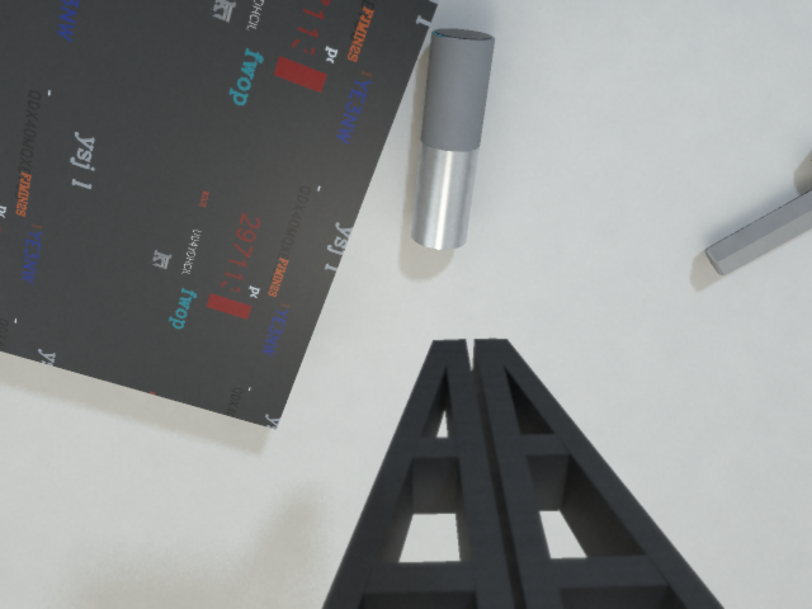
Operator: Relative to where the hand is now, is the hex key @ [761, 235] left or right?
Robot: It's right for the hex key @ [761, 235].
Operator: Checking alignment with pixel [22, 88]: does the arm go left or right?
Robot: The answer is left.
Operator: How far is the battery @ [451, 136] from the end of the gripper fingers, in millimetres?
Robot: About 83 millimetres straight-line.
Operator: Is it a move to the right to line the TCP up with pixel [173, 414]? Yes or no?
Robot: No.
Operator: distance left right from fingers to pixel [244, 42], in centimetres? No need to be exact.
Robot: From here, 4 centimetres left.
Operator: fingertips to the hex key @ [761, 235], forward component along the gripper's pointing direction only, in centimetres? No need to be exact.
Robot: Looks like 9 centimetres.
